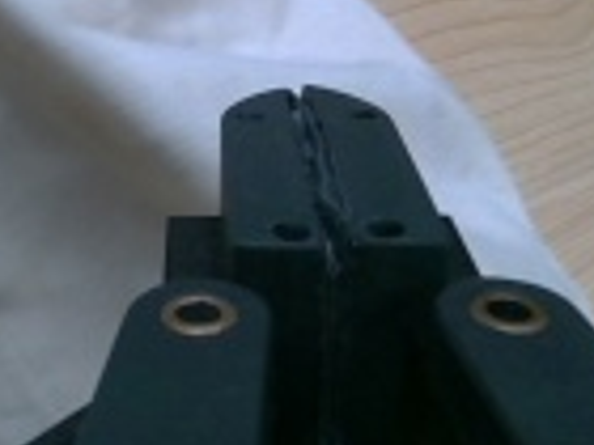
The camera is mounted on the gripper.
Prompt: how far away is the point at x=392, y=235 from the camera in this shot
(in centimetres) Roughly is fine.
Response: roughly 8 centimetres

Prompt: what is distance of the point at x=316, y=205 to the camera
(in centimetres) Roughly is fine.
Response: roughly 9 centimetres

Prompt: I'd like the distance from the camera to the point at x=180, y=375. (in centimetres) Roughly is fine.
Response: roughly 7 centimetres

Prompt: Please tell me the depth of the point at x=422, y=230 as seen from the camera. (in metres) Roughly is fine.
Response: roughly 0.08 metres

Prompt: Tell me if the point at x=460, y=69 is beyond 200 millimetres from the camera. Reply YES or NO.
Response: YES

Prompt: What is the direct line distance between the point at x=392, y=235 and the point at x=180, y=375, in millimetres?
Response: roughly 26 millimetres

